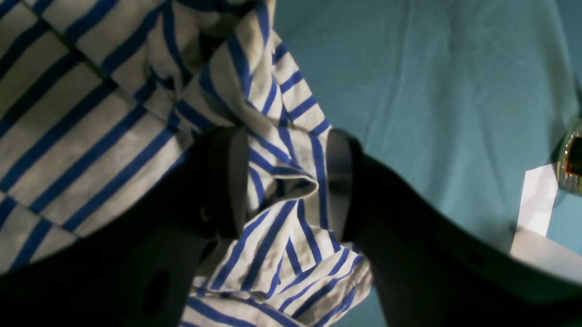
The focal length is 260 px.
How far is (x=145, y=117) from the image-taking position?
13.7 centimetres

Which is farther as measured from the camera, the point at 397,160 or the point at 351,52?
the point at 397,160

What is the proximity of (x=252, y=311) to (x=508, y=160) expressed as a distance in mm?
297

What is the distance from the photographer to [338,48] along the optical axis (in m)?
0.174

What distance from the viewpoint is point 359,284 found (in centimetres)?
22.5

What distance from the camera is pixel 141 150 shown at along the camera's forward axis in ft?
0.455

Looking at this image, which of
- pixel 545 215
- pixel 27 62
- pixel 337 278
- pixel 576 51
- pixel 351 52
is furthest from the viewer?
pixel 545 215

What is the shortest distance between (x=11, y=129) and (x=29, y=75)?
2.7cm

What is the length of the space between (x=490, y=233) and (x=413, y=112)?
0.201m

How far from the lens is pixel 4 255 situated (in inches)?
4.94

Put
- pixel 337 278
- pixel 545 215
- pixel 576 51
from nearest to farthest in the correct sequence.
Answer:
1. pixel 337 278
2. pixel 576 51
3. pixel 545 215

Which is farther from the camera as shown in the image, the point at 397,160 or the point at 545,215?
the point at 545,215

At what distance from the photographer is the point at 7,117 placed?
115 millimetres

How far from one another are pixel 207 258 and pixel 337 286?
11.6 centimetres

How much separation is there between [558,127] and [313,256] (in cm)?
33.6

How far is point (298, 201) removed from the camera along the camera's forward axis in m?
0.185

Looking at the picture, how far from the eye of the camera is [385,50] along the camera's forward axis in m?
0.189

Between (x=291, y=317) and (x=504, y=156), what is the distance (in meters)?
0.268

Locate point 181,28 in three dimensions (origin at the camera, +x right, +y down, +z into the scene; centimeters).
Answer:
(-5.6, -6.9, 13.1)

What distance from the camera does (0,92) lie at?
0.112 meters

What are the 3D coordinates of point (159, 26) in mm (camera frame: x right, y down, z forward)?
(-66, -68, 129)

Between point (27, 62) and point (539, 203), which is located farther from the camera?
point (539, 203)

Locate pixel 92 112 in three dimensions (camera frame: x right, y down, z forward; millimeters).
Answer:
(-98, -26, 127)
